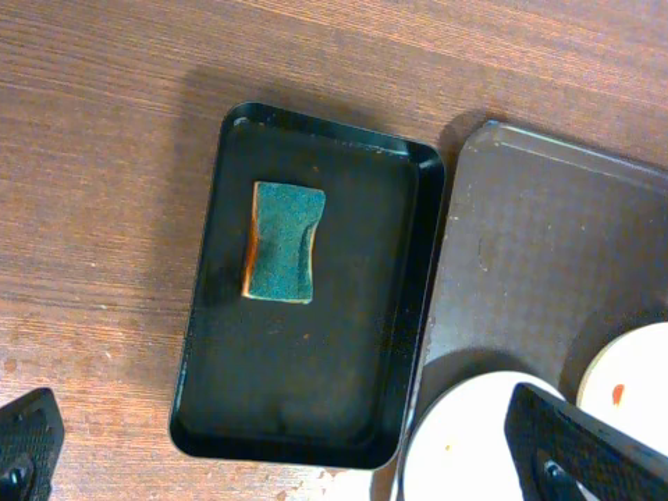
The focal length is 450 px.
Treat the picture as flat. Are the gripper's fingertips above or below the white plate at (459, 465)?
In the picture, the gripper's fingertips are above the white plate at (459, 465).
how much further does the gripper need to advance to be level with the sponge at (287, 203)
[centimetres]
Estimated 27.1 cm.
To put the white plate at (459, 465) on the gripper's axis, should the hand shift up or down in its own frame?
In the tool frame, pointing straight at the white plate at (459, 465) requires the gripper to move down.
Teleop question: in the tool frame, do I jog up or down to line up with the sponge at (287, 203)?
In the gripper frame, the vertical direction toward the sponge at (287, 203) is down.
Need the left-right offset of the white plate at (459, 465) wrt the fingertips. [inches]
From here, 6.5 in to the right.
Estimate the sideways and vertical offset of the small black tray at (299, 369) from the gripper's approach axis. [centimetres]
Shift 1.1 cm to the right and 19.3 cm down.
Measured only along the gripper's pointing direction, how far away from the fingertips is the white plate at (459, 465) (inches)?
Close to 8.8 in.
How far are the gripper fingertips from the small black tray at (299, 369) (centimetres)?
Close to 30.5 cm.
